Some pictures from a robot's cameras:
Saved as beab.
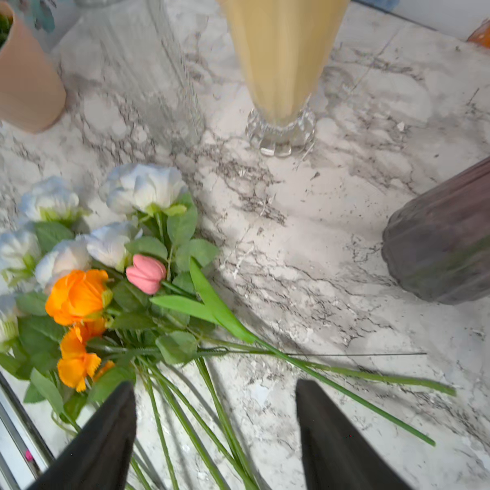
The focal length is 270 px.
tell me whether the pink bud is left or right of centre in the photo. Left
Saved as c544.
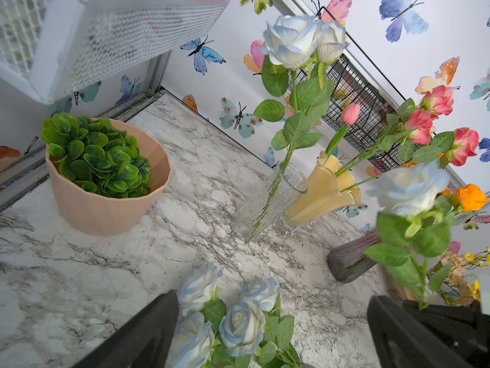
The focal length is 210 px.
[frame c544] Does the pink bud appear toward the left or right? Right
